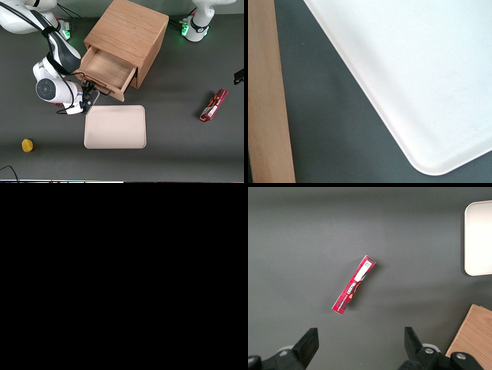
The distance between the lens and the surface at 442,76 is 347 mm.
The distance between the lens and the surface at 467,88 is 342 mm.
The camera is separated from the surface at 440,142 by 352 mm.
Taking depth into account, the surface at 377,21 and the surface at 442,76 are 111 mm apart.
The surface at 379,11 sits 359 mm from the camera.
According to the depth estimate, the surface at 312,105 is 393 mm from the camera.
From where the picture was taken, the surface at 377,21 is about 360 mm away.
